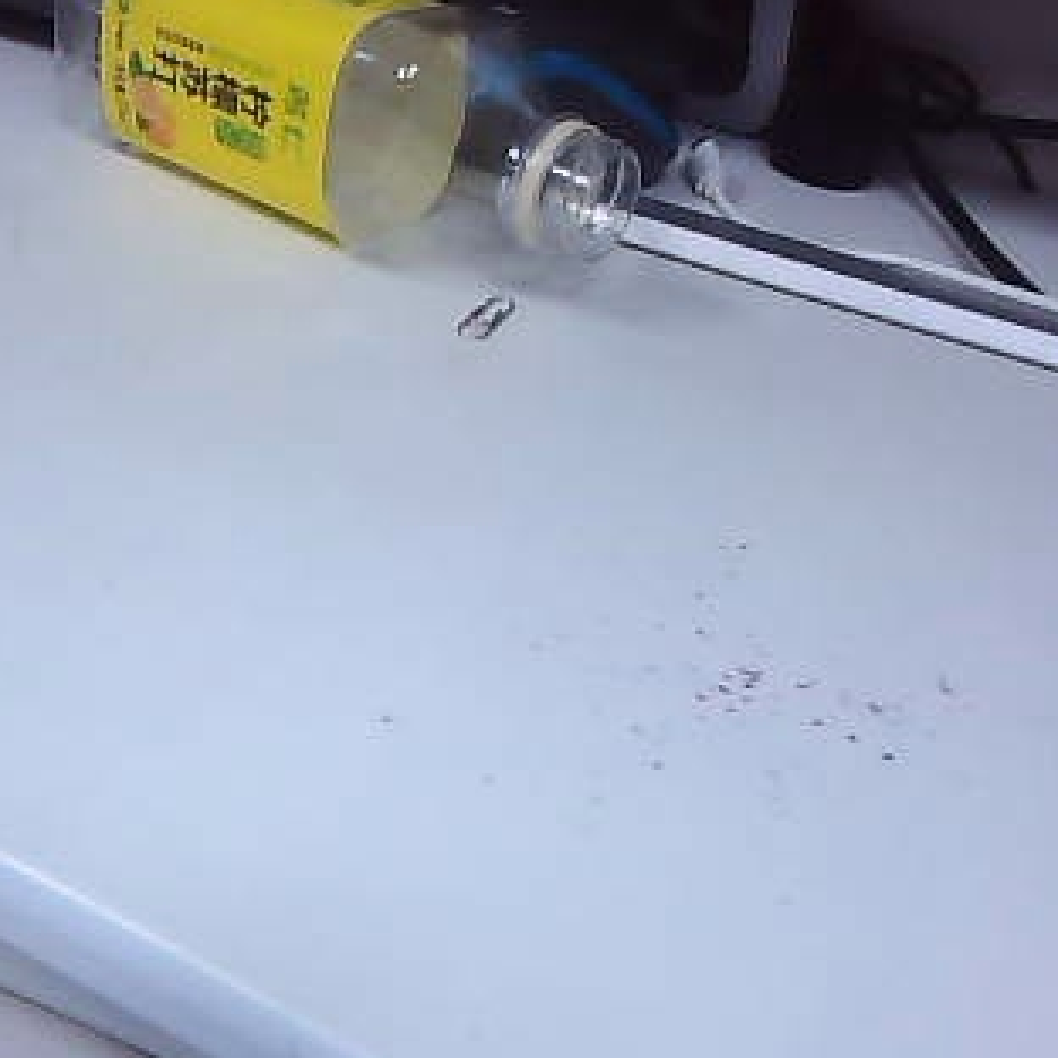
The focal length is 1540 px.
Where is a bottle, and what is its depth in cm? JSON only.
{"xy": [330, 96], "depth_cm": 38.3}
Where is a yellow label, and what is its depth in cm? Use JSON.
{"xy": [232, 32], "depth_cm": 39.4}
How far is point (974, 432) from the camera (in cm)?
37.6
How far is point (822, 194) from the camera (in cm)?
49.8
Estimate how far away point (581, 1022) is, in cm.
21.1
